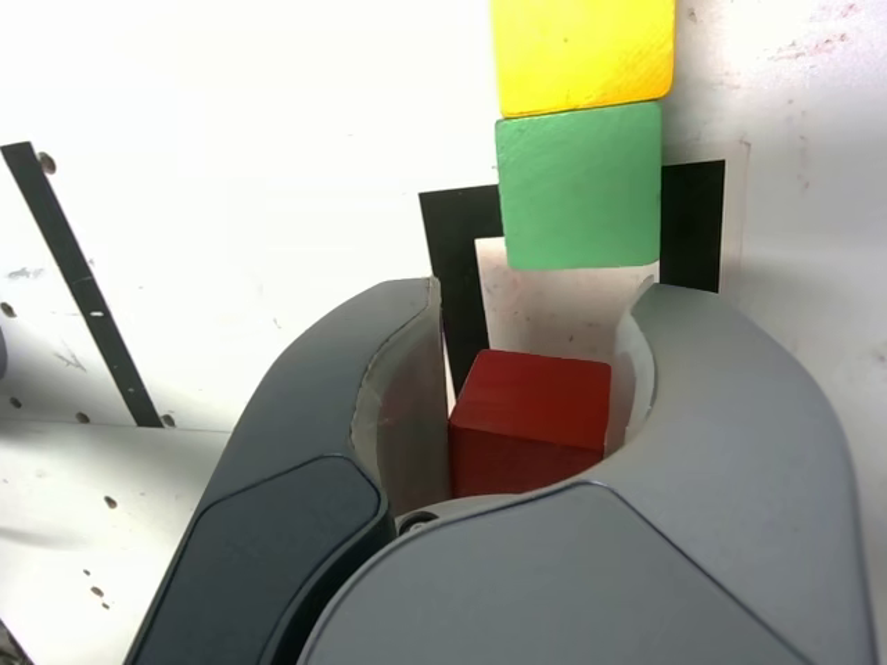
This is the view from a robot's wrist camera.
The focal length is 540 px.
Q: For an observer way out past the black strip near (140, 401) and the yellow cube near (568, 54), facing the camera, which would be the background object, the yellow cube near (568, 54) or the black strip?
A: The yellow cube
Q: When a scanner sweeps this picture from top to bottom, does it reach the green cube near (580, 172) later than the black strip?
A: No
Q: Answer true or false: the green cube near (580, 172) is to the left of the black strip.
A: False
Q: If the green cube near (580, 172) and the black strip were packed in a box in reverse order from how the photo shows them, which side would the black strip be on, left or right?
A: Right
